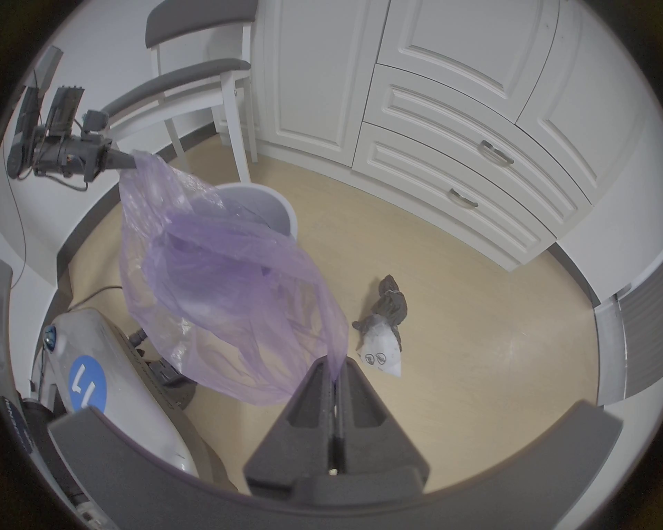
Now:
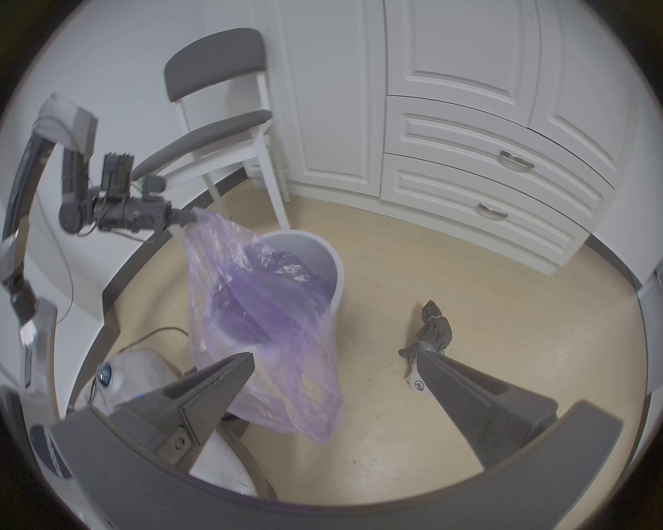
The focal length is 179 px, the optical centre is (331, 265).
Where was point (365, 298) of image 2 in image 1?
[323, 267]
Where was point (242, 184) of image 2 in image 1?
[210, 139]
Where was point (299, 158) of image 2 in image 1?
[273, 116]
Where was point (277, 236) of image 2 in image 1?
[232, 189]
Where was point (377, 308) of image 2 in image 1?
[334, 278]
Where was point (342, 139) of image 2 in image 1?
[321, 101]
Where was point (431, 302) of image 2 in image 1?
[389, 277]
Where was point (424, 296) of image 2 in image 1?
[383, 270]
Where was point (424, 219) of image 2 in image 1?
[393, 196]
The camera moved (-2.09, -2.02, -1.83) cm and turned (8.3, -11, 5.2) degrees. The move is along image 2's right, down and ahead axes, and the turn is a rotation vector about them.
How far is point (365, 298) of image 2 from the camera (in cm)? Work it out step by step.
In image 1: (323, 267)
Lens distortion: small
With the camera's turn undone = (323, 267) rotated by (-8.3, 11, -5.2) degrees = (359, 293)
Parallax in x = 359 − 365 = -6 px, too small to triangulate
Depth ≈ 49.8 cm
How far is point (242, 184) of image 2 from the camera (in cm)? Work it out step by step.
In image 1: (210, 139)
Lens distortion: too large to triangulate
Depth ≈ 109.4 cm
